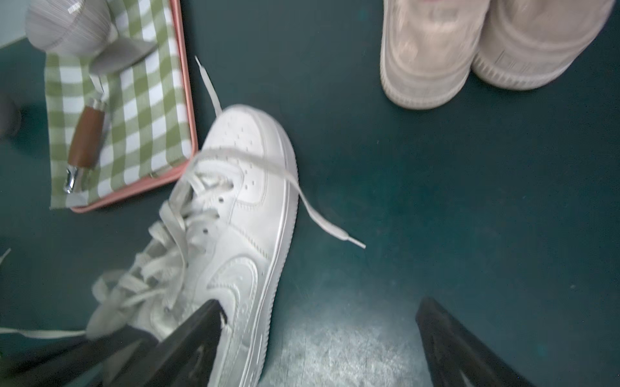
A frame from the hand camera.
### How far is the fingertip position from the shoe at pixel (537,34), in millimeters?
around 238mm

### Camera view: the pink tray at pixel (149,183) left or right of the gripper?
left

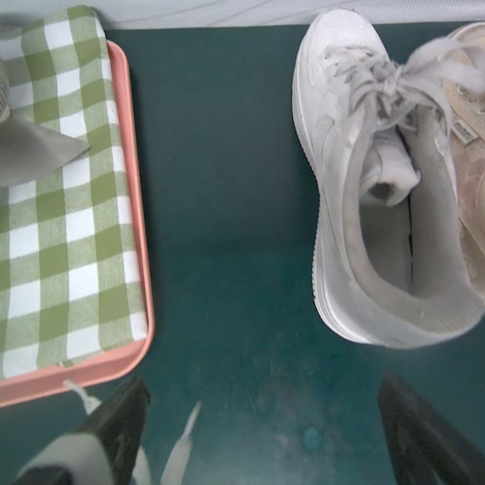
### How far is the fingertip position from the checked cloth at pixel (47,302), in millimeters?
around 213mm

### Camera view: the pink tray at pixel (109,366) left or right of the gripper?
left

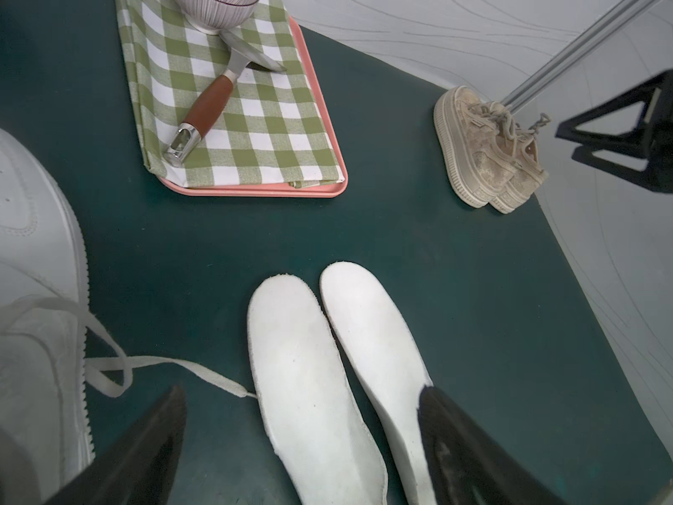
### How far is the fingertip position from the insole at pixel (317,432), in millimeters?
around 144mm

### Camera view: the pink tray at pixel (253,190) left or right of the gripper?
left

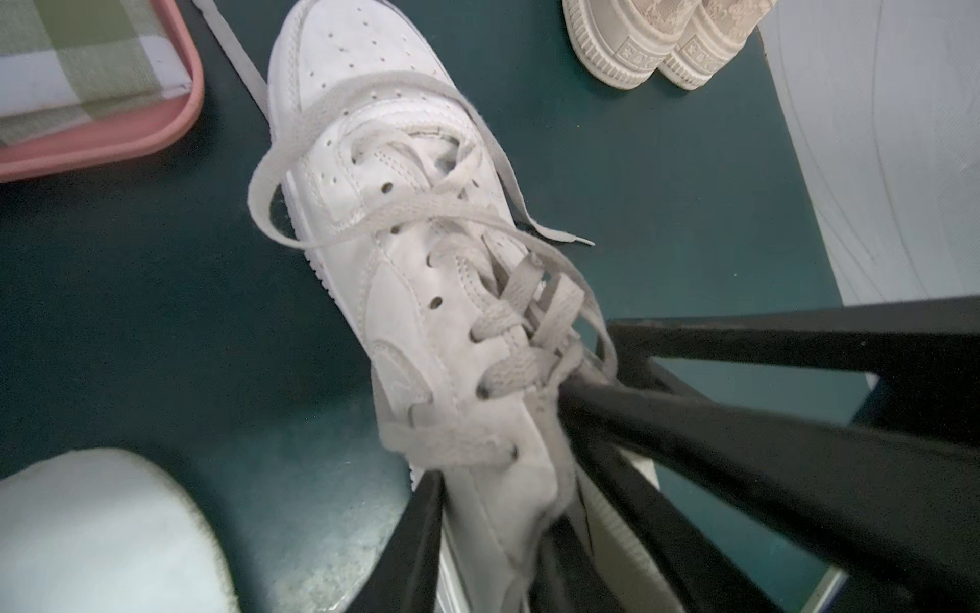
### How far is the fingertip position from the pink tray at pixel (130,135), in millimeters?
around 170mm

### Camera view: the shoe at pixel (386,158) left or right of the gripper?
left

